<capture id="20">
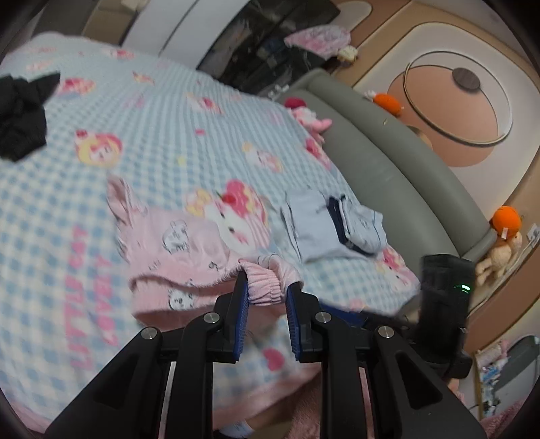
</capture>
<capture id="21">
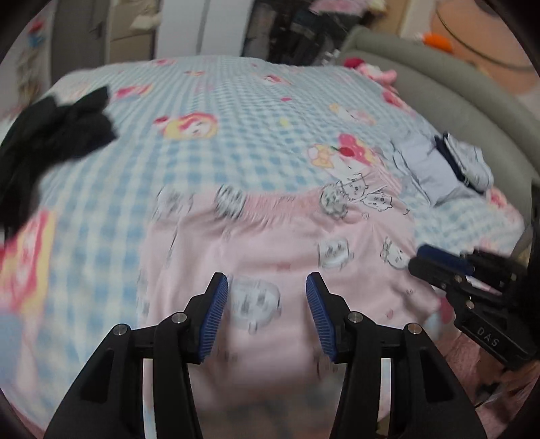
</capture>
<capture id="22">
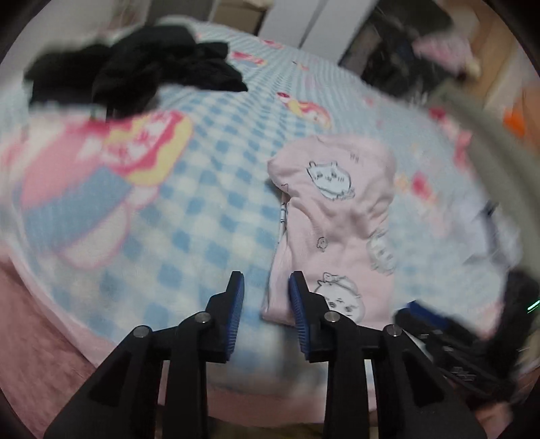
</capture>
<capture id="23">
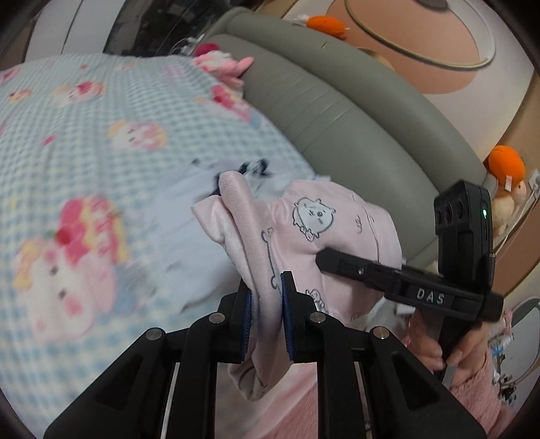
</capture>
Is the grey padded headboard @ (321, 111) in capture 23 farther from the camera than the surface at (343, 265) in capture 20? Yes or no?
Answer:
Yes
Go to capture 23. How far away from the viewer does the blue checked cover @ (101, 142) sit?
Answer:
Around 31.8 cm
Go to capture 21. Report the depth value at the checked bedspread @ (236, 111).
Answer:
Around 38.0 cm
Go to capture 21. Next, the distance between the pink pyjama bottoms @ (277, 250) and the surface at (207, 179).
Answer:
Around 11.4 cm
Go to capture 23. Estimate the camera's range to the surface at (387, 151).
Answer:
Around 53.9 cm
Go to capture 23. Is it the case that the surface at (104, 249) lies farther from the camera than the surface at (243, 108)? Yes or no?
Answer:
No
